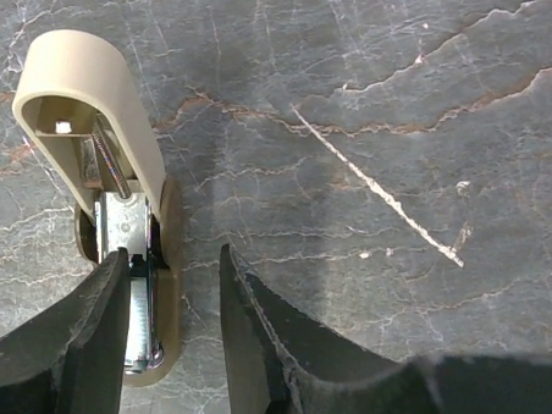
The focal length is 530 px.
Query: Check: the point at (153, 18) nearer than 30 centimeters to camera?
Result: yep
Query: Check which of the point at (183, 413) and the point at (290, 324) is farther from the camera. Use a full sentence.
Result: Of the two, the point at (183, 413) and the point at (290, 324), the farther is the point at (183, 413).
Query: Say the depth of the point at (374, 332). (Unit: cm) Use a full sentence.
Result: As far as I can tell, the point at (374, 332) is 16.9 centimeters from the camera.
Query: From where this photo was taken, how far away is the point at (441, 204), in cm? Use a full sentence.
Result: From where the picture was taken, the point at (441, 204) is about 16.7 centimeters away.
Query: Distance between the point at (419, 332) and the point at (374, 332) please
(Unit: cm) Use a full sentence.
Result: The estimated distance from the point at (374, 332) to the point at (419, 332) is 1.3 centimeters.
Query: Give me the direct distance from the point at (410, 7) to the point at (153, 18). (Unit: cm) Use a full sentence.
Result: As the crow flies, the point at (410, 7) to the point at (153, 18) is 7.8 centimeters.
